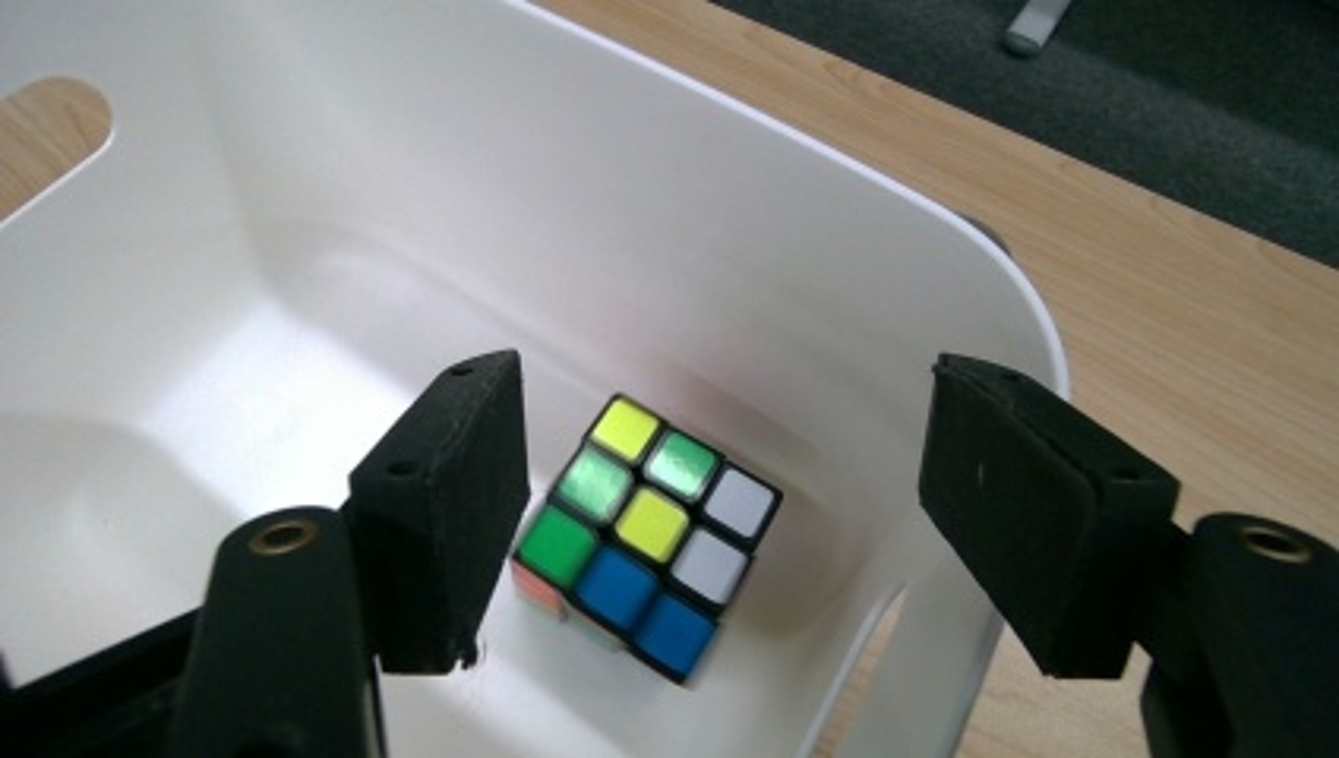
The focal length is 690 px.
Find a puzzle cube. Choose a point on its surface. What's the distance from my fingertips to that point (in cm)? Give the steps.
Where the fingertips would meet: at (722, 418), depth ≈ 11.2 cm
Puzzle cube: at (639, 541), depth ≈ 17.9 cm
Forward = object depth - fingertip depth = 17.9 - 11.2 = 6.7 cm
Right of the fingertips ≈ -1.6 cm
Down from the fingertips ≈ 3.6 cm
Total distance = √(forward² + right² + down²) = √(6.7² + (-1.6)² + 3.6²) = 7.8 cm
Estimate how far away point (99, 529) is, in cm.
23.0
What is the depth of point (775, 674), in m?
0.221
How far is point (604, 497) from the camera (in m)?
0.184
